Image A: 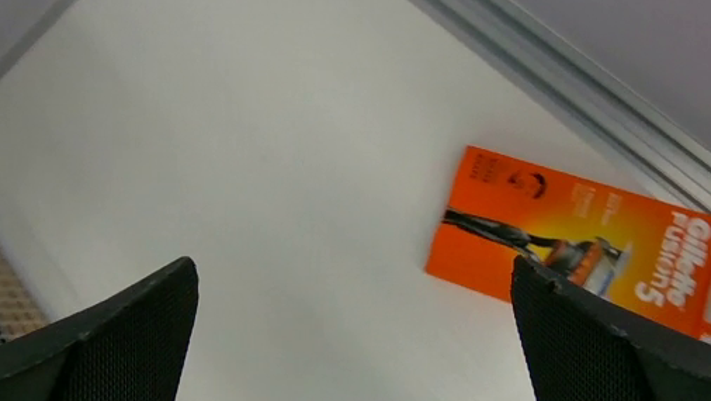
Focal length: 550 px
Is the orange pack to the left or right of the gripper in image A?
right

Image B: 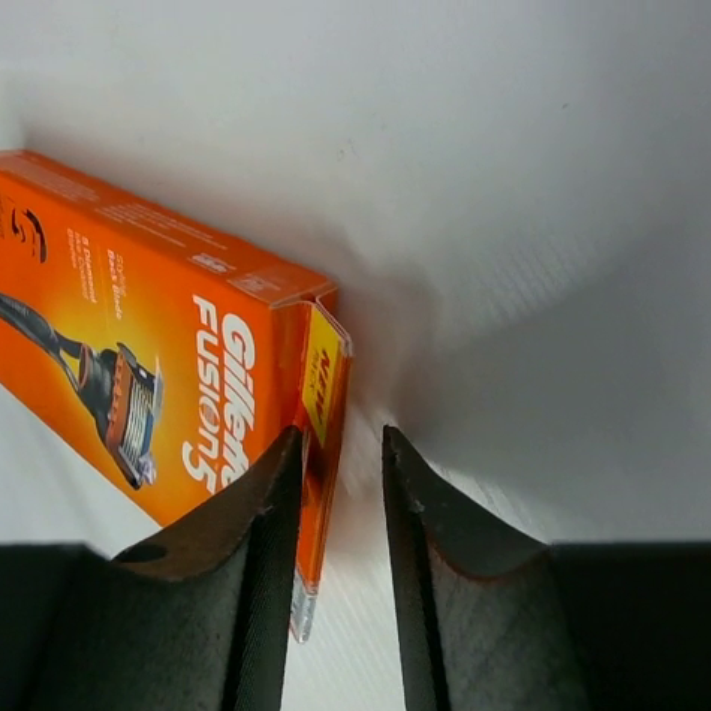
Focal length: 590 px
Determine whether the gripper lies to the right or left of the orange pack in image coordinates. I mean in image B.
right

